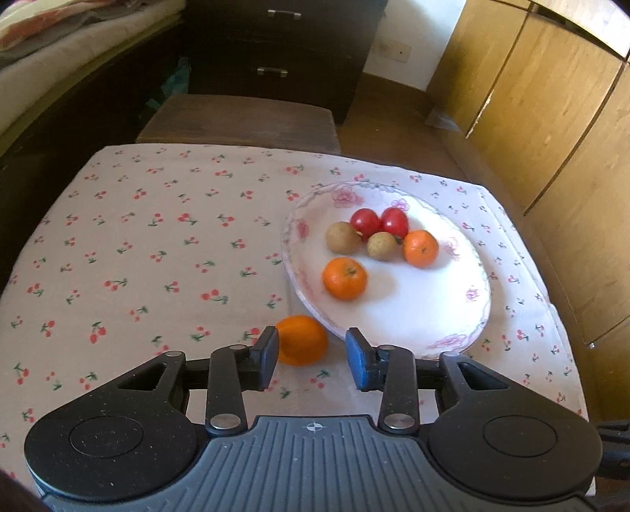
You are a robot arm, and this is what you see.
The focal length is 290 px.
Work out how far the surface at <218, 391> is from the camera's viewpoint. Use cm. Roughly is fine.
7 cm
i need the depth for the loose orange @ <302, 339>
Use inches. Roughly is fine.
6 in
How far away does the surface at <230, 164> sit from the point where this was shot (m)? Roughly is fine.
0.31 m
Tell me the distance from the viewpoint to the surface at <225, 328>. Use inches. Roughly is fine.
8 in
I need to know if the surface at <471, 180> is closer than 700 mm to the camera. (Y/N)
N
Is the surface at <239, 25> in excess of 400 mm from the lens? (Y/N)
Y
